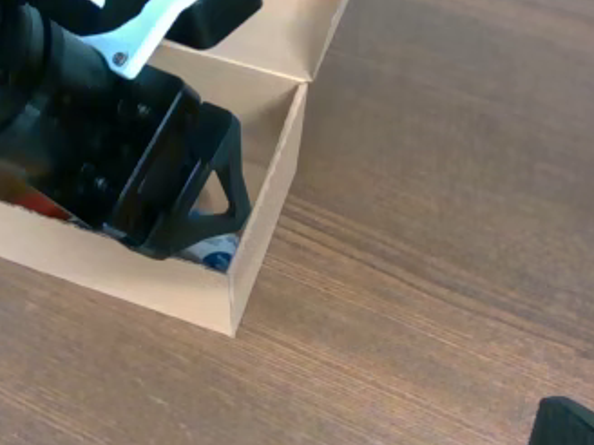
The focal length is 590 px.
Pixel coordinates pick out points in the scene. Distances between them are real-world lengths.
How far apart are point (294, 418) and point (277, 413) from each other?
10 millimetres

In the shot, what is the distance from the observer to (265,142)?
0.410 metres

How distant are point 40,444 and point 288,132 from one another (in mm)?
234

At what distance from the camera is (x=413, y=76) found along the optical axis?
49.0 centimetres

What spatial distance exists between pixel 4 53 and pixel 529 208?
0.371m

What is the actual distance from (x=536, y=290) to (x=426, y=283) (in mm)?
74

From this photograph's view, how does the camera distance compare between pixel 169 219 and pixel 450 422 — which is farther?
pixel 450 422

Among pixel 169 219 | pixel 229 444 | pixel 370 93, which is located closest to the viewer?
pixel 169 219

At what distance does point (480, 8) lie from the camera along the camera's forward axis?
535mm

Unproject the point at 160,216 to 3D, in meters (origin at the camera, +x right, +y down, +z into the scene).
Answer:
(-0.054, -0.003, 0.229)

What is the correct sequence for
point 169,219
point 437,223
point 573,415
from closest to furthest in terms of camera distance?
point 573,415 → point 169,219 → point 437,223

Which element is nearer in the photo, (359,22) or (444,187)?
(444,187)

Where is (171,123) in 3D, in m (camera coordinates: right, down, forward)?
(-0.047, -0.037, 0.217)

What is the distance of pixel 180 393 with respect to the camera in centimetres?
35.7

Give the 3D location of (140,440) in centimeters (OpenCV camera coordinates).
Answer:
(-9.3, 12.8, 34.3)

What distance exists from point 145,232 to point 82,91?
0.192 feet

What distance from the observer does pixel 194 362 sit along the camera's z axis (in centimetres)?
36.7

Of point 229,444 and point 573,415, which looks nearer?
point 573,415

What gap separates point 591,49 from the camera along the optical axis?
519mm

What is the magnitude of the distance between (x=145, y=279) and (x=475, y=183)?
0.830ft

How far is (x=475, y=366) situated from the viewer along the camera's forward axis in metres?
0.381

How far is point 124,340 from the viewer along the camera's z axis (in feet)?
1.211

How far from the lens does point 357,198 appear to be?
431 mm
